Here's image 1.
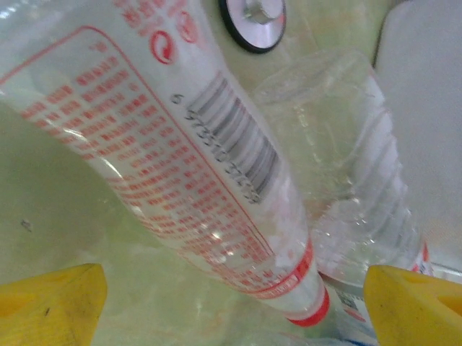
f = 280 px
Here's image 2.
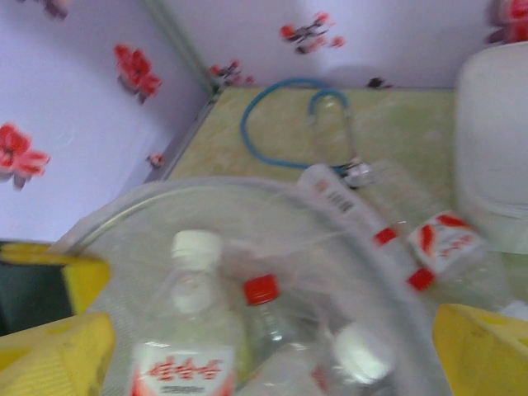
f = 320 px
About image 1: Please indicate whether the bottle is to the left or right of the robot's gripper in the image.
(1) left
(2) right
1

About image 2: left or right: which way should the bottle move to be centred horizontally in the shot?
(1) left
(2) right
1

